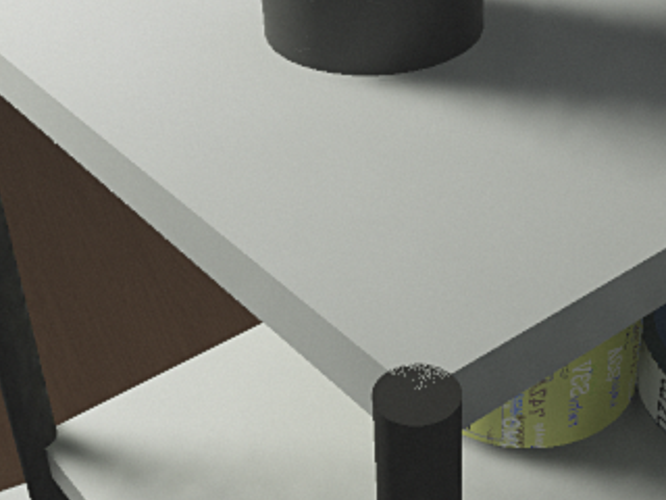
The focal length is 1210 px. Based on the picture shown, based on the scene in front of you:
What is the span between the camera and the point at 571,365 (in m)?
0.415

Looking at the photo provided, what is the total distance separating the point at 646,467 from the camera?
17.03 inches

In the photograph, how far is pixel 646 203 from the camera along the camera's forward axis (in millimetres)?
250

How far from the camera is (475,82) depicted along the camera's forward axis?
29.8 centimetres

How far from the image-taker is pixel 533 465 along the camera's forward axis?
437mm
